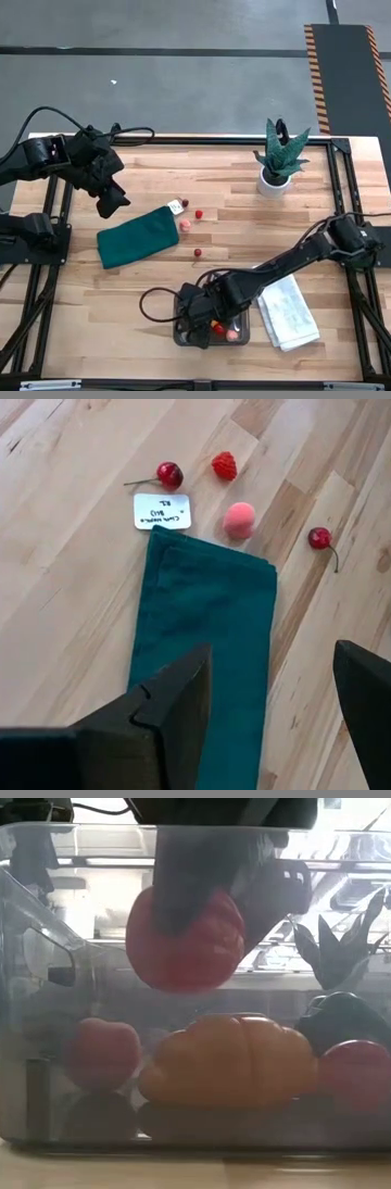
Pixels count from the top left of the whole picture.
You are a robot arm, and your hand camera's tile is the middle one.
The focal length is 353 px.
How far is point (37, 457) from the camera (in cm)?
29.3
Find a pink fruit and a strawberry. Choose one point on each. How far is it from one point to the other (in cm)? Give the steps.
Pink fruit: pixel (240, 518), depth ≈ 32.5 cm
Strawberry: pixel (223, 468), depth ≈ 33.8 cm
Difference across the image ≈ 5.5 cm
Depth difference = 33.8 - 32.5 = 1.3 cm
Straight-line distance = √(difference across the image² + depth difference²) = √(5.5² + 1.3²) = 5.7 cm
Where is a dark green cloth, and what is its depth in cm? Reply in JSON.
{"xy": [213, 600], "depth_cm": 32.1}
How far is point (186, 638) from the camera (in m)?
0.31
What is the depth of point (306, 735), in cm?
34.6
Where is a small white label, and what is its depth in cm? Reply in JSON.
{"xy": [162, 509], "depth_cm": 32.4}
